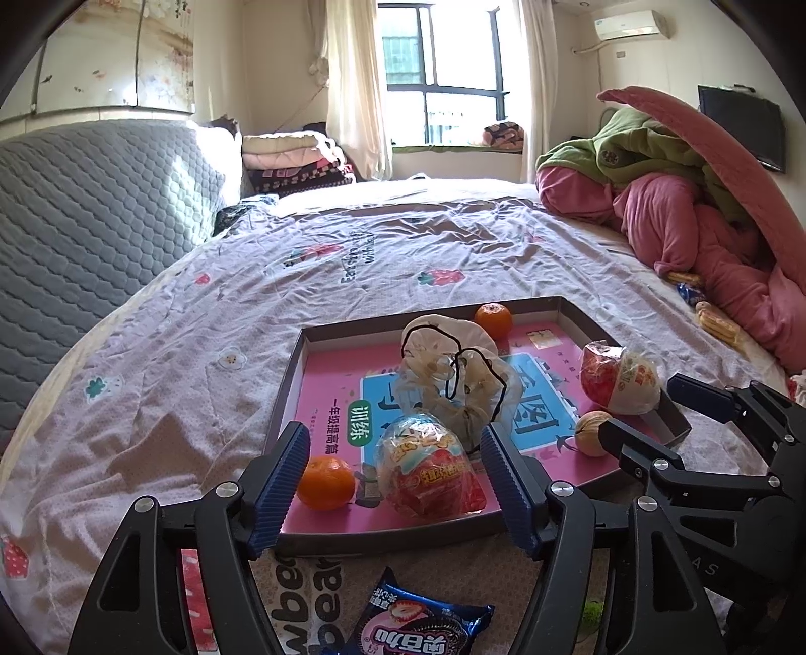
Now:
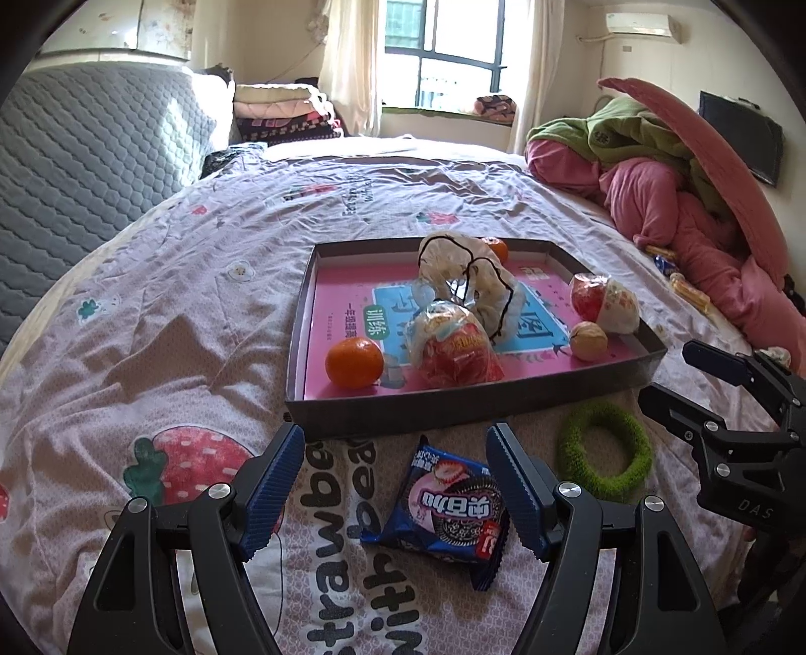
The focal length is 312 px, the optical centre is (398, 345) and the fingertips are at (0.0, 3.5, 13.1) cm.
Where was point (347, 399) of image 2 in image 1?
[311, 534]
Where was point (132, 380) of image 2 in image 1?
[132, 470]
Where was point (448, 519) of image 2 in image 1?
[401, 653]
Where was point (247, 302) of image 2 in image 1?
[235, 395]
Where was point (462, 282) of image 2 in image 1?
[452, 375]
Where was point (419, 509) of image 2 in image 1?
[371, 644]
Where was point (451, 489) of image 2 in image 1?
[407, 627]
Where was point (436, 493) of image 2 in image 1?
[391, 630]
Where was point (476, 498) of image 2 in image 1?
[432, 636]
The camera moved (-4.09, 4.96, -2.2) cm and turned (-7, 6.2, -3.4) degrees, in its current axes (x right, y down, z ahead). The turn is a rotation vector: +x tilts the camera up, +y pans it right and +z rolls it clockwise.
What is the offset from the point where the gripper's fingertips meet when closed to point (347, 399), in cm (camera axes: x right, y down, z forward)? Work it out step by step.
In image 1: (311, 534)
Lens distortion: too large to triangulate
Depth by eye ≈ 16.2 cm
Right of the camera = (x - centre x) × depth / focal length = (347 - 398) × 16.2 / 312 = -2.6 cm
Down from the camera = (y - centre y) × depth / focal length = (399 - 345) × 16.2 / 312 = 2.8 cm
Offset = (right, down, depth) - fingertips = (-2.6, 2.8, 16.2) - (0.0, 3.5, 13.1) = (-2.6, -0.7, 3.1) cm
Between the fingers? no
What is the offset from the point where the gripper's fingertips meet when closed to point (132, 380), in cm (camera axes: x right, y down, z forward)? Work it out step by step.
In image 1: (132, 470)
Lens distortion: too large to triangulate
Depth by eye ≈ 19.5 cm
Right of the camera ≈ -22.9 cm
Down from the camera ≈ 3.0 cm
Offset = (right, down, depth) - fingertips = (-22.9, 3.0, 19.5) - (0.0, 3.5, 13.1) = (-22.9, -0.5, 6.4) cm
Between the fingers? no
